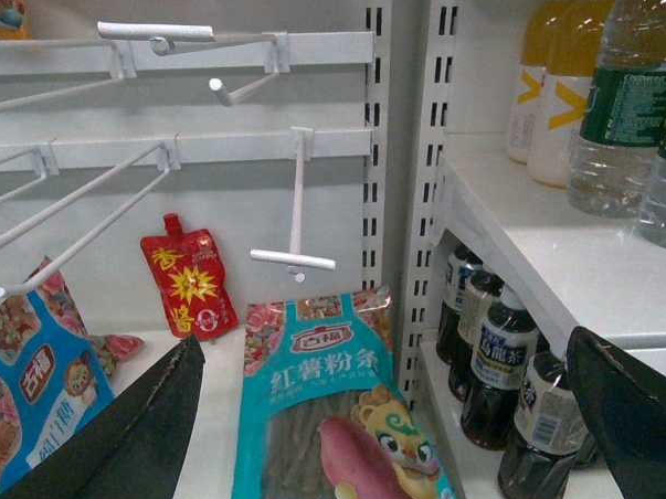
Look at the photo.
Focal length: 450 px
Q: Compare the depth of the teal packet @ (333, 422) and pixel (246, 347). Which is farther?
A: Pixel (246, 347).
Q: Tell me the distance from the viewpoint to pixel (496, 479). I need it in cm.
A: About 47.6 cm.
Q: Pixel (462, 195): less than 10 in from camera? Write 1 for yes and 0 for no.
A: 0
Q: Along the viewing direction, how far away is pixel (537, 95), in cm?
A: About 44.0 cm.
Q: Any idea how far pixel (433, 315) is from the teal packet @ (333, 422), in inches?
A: About 11.6 in.
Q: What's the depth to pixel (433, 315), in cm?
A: About 67.2 cm.
